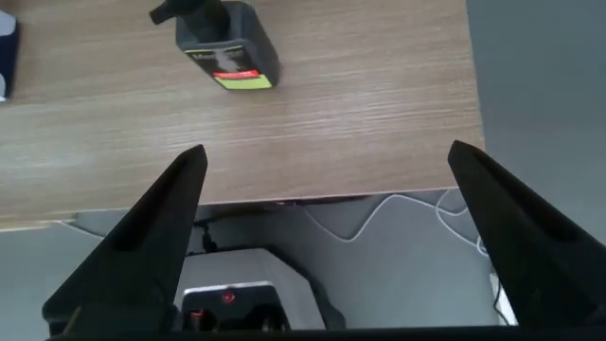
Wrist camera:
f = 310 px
Input: For this image, determine the depth of the surface at [73, 20]. (in centimeters) Digits only.
Output: 38.5
Input: Estimate the real-world distance between the surface at [496, 147] and the surface at [263, 31]. (in centimeters) Digits only.
Output: 94.8
Input: How far off is the surface at [496, 147] from whoever took this picture, in centimeters? Digits only.
Output: 96.1
Input: What's the camera depth reading for the surface at [222, 83], in centimeters? Digits only.
Output: 31.4
Input: How far into the scene is the surface at [293, 235], counting from the camera, in centimeters? Digits only.
Output: 104.3
